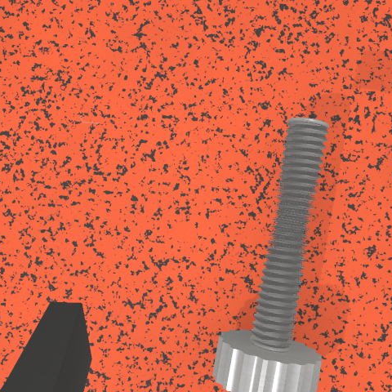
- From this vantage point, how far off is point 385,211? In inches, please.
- 9.7 inches
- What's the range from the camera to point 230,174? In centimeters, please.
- 24.7 centimeters
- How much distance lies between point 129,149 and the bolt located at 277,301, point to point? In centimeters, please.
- 10.7 centimeters
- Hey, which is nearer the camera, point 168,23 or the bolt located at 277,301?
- The bolt located at 277,301
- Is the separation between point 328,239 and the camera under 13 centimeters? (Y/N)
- N
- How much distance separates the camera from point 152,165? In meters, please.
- 0.248 meters
